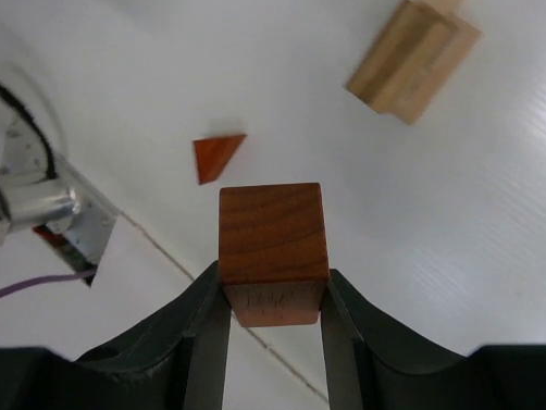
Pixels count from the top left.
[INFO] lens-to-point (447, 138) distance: 31 centimeters.
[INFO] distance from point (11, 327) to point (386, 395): 78 centimeters.
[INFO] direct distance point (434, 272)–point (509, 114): 13 centimeters.
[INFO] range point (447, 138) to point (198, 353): 28 centimeters.
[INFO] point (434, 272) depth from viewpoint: 34 centimeters.
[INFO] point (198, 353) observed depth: 8 centimeters.
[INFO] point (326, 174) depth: 36 centimeters.
